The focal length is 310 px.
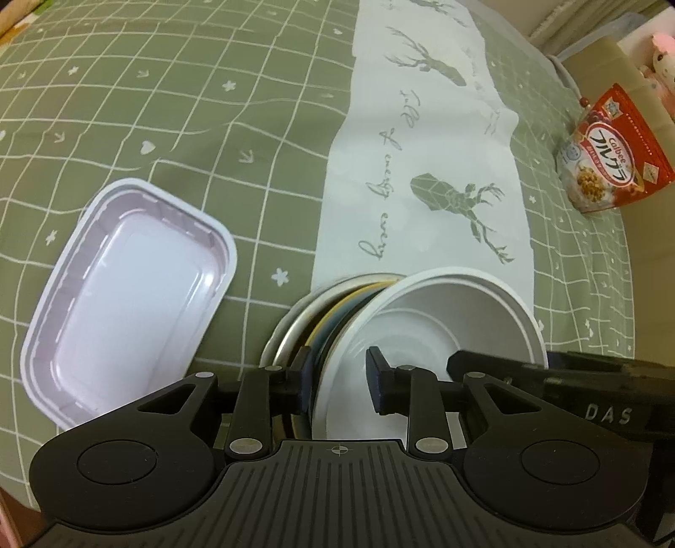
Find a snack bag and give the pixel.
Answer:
(611, 147)

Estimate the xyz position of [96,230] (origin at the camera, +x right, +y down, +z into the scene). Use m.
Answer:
(-0.171, -0.034, 0.174)

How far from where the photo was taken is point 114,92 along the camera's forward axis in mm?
214

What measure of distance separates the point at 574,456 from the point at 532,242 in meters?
0.42

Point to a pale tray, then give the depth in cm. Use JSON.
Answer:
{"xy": [126, 295], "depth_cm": 19.2}

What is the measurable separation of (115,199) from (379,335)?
0.652ft

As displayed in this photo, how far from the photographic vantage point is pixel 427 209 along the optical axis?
31.7cm

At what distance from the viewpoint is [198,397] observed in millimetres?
78

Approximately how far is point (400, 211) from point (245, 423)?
270 mm

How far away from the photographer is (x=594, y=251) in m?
0.48

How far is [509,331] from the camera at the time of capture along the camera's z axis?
0.17 m

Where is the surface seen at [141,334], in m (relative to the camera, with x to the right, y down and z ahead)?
(-0.140, 0.040, 0.191)

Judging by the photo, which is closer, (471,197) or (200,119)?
(200,119)

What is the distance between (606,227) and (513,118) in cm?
38.9

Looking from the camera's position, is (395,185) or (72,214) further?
(395,185)

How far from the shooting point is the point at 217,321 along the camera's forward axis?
0.710 feet

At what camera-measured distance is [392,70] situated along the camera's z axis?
1.196 ft

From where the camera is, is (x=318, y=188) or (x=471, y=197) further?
(x=471, y=197)

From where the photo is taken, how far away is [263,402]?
0.08m
